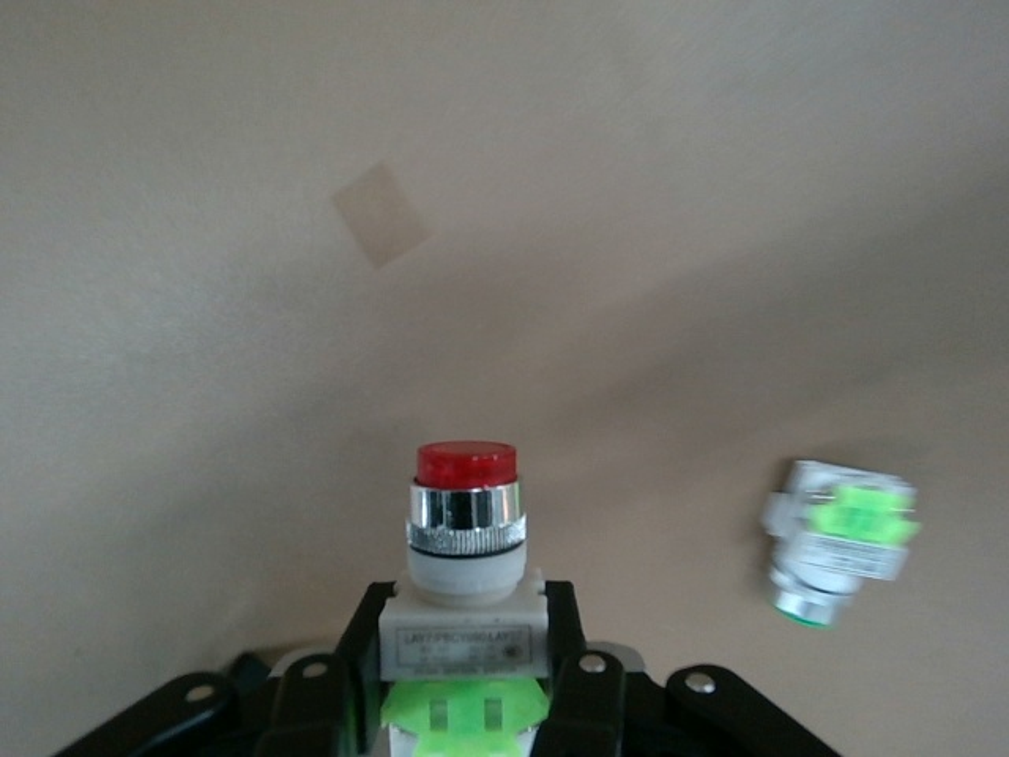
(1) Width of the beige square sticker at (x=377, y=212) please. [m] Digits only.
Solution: 0.024
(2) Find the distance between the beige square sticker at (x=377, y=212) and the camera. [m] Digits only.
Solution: 0.215
